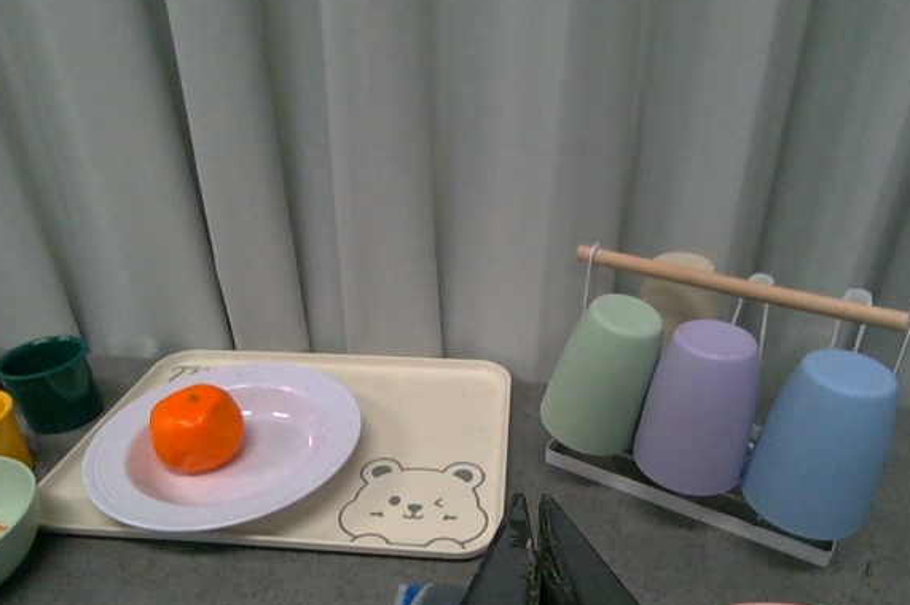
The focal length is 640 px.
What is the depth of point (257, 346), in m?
0.697
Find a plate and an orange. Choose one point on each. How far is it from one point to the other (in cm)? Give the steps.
Plate: pixel (300, 414), depth ≈ 60.9 cm
Orange: pixel (198, 430), depth ≈ 51.4 cm
Difference in the image plane ≈ 5.9 cm
Depth difference = 60.9 − 51.4 = 9.5 cm
Straight-line distance = √(difference in the image plane² + depth difference²) = √(5.9² + 9.5²) = 11.2 cm
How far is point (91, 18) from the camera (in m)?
0.524
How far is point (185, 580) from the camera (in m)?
0.451
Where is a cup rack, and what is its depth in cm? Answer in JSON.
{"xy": [725, 511], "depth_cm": 48.4}
